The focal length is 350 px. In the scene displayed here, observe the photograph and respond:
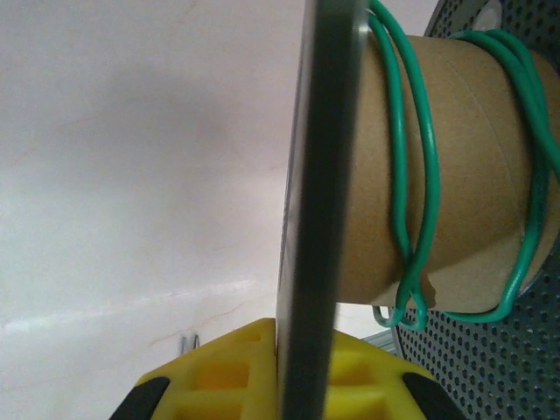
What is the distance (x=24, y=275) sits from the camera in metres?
0.244

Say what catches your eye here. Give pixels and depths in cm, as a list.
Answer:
- cardboard core (464, 140): 7.8 cm

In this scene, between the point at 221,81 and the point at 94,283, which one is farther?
the point at 221,81

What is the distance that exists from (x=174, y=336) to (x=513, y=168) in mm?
302

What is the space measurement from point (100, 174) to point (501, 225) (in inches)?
10.20

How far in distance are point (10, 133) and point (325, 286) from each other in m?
0.269

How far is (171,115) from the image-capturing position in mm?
275

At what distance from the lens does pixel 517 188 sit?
0.262 feet

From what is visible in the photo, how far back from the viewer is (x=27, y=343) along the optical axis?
25.3 centimetres

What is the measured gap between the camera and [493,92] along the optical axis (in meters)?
0.079

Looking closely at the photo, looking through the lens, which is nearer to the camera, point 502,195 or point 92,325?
point 502,195

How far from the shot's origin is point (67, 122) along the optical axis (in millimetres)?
241

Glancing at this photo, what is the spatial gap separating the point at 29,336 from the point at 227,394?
26.8cm

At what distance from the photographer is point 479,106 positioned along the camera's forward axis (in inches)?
3.09

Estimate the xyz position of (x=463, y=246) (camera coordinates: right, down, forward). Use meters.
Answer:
(0.044, 0.009, 0.083)

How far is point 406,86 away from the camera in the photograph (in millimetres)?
78

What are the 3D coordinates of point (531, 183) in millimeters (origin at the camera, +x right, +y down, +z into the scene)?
(59, -6, 80)
